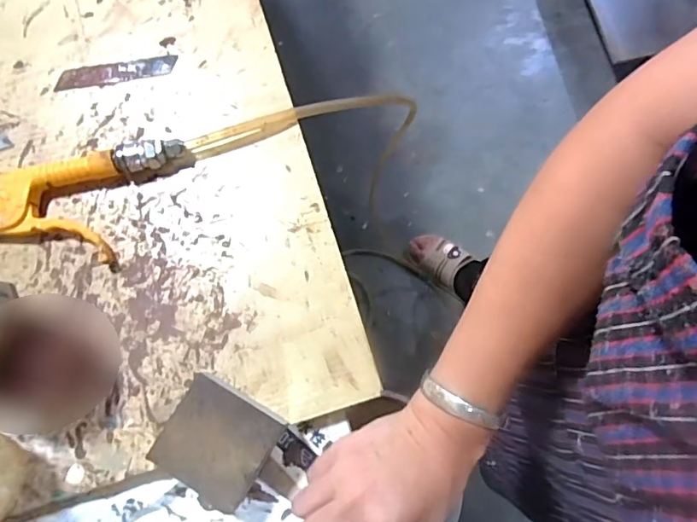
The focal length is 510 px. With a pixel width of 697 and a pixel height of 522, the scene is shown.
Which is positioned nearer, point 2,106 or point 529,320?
point 529,320

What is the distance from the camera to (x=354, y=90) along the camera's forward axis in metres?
1.551

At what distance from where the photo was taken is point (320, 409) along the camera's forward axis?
367 mm

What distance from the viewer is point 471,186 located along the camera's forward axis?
54.41 inches

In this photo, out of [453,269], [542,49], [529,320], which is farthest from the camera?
[542,49]

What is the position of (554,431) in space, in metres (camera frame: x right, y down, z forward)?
(0.150, 0.124, 0.368)

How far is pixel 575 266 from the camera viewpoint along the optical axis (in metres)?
0.276

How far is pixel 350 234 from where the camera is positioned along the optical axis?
1380 millimetres

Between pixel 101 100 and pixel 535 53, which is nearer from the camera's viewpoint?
pixel 101 100

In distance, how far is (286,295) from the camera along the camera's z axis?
0.387 meters

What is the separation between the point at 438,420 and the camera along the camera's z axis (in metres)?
0.323

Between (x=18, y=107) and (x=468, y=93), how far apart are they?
126.7cm

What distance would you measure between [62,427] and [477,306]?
303 mm

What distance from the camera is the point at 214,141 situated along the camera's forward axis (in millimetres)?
404

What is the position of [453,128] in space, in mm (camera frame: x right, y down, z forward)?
(296, -373, 1423)

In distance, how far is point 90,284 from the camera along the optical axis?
38.6 centimetres

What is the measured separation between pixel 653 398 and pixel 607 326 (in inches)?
1.60

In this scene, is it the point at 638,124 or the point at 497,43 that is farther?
the point at 497,43

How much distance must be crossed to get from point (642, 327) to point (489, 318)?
0.097 metres

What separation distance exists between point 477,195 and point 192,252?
1104mm

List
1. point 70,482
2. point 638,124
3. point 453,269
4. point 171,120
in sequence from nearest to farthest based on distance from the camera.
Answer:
point 638,124
point 70,482
point 171,120
point 453,269

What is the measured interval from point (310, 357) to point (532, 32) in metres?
1.483

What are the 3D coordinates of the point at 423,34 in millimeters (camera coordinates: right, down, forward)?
(223, -678, 1516)
